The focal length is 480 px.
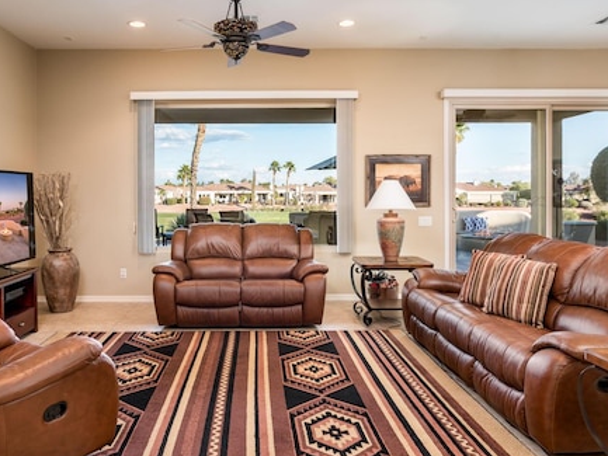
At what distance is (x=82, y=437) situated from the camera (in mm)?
1884

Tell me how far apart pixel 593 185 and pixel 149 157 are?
214 inches

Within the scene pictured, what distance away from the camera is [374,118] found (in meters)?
5.96

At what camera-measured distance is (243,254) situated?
5131 mm

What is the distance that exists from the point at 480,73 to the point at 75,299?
5497 mm

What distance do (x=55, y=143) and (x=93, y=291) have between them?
183 cm

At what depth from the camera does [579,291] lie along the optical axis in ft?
9.54

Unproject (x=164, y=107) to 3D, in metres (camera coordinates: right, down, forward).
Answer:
(-1.72, -1.48, 5.88)

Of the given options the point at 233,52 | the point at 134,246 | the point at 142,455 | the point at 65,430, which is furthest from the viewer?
the point at 134,246

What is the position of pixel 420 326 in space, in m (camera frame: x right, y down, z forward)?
(0.92, 0.79, 3.87)

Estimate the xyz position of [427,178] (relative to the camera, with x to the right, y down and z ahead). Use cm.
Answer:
(149, -59, 601)

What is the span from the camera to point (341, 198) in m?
5.88

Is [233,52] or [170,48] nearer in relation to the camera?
[233,52]

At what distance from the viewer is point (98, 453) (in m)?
2.16

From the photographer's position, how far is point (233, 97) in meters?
5.76

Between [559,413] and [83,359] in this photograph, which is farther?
[559,413]

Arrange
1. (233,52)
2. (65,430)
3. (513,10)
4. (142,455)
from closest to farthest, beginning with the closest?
(65,430)
(142,455)
(233,52)
(513,10)

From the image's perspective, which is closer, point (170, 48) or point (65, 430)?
point (65, 430)

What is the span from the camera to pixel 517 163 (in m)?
6.21

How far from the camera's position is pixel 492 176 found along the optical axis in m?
6.19

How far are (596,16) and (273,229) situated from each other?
12.7ft

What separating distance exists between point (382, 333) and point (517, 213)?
113 inches

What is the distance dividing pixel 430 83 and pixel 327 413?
4.56 meters
